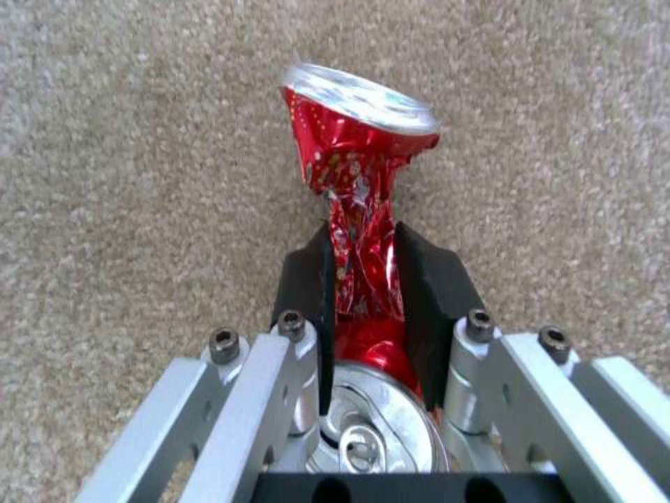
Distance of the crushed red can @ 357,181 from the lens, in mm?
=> About 122 mm.
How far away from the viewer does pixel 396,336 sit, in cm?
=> 11.6 cm, roughly.
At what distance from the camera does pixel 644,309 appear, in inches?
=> About 5.6 in from the camera.
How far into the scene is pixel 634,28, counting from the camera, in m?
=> It's about 0.154 m away.
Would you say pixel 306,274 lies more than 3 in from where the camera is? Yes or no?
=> Yes.
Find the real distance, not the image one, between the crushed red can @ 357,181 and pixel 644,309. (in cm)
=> Roughly 13.1 cm in a straight line.
